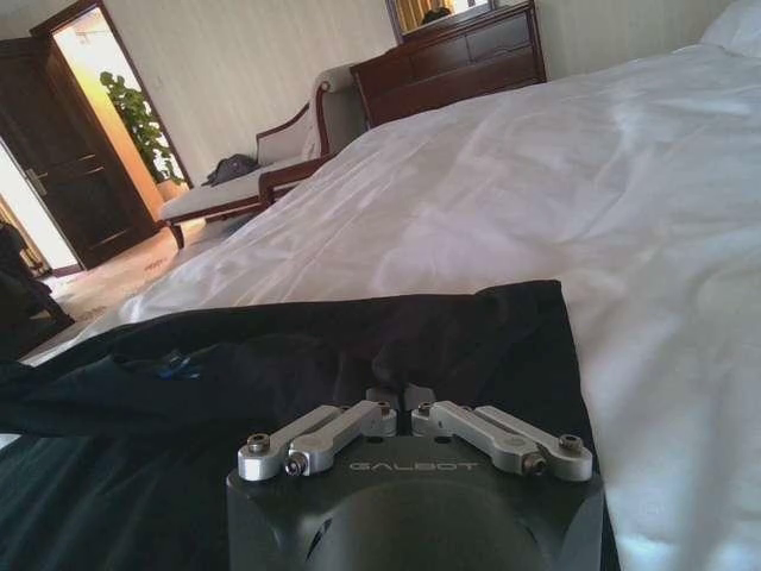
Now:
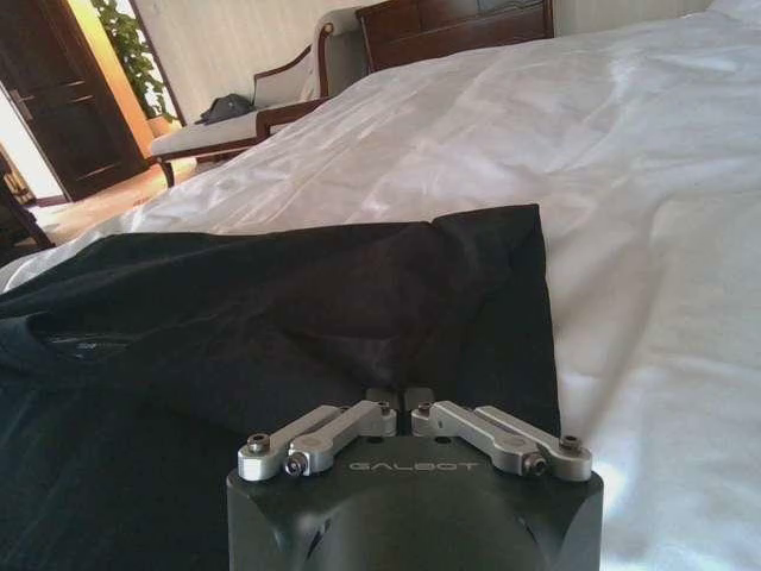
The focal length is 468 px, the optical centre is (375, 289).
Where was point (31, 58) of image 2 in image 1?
[46, 138]
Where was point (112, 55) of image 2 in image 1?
[121, 127]
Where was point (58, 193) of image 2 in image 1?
[73, 262]
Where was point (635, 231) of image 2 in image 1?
[677, 319]
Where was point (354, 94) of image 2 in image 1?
[354, 153]
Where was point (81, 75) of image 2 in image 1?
[92, 149]
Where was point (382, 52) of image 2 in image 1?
[378, 105]
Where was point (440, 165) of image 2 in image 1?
[447, 237]
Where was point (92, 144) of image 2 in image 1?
[104, 213]
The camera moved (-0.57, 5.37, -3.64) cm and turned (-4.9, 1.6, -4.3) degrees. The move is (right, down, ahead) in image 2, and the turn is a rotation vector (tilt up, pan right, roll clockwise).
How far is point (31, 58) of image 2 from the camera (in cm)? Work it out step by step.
Same point in image 1: (46, 138)
Lens distortion: small
With the camera's turn undone = (46, 138) rotated by (4.9, -1.6, 4.3) degrees = (29, 62)
Shift in y = 62 − 58 = 4 px, too small to triangulate
Estimated depth ≈ 397.2 cm
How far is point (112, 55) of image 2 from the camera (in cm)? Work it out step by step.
Same point in image 1: (121, 127)
Lens distortion: small
With the camera's turn undone = (121, 127) rotated by (4.9, -1.6, 4.3) degrees = (109, 57)
Shift in x = 109 − 112 = -3 px, too small to triangulate
Estimated depth ≈ 457.0 cm
